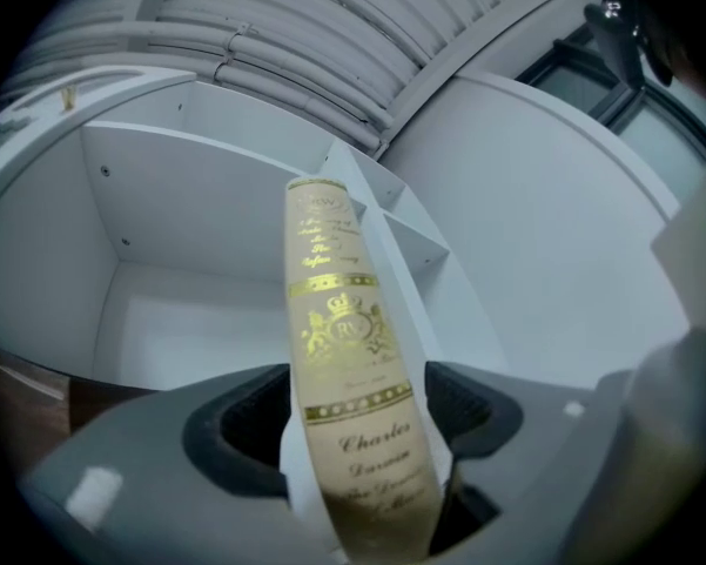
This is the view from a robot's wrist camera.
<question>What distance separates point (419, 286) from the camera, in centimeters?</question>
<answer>48</answer>
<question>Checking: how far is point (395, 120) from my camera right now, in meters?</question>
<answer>0.95</answer>
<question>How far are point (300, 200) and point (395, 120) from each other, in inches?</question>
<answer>56</answer>
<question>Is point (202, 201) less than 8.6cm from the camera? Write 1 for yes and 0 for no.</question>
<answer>0</answer>
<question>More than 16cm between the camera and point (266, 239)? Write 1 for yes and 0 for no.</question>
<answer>1</answer>
